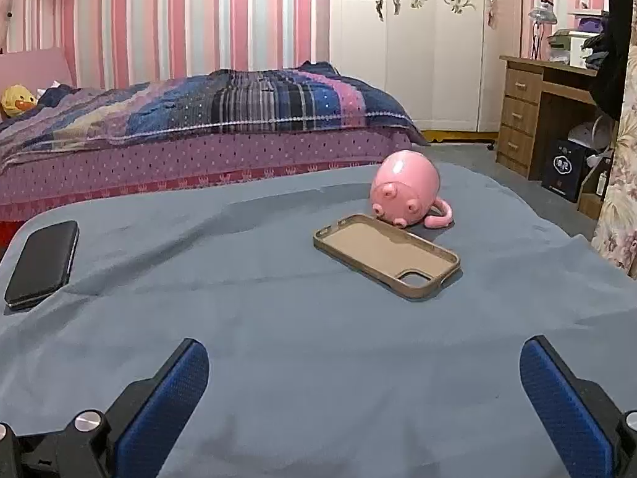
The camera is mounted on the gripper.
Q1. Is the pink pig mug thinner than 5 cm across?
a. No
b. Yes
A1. a. No

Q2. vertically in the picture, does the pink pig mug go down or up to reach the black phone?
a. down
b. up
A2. a. down

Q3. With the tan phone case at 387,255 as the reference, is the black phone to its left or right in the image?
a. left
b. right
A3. a. left

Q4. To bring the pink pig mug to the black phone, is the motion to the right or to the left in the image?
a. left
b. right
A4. a. left

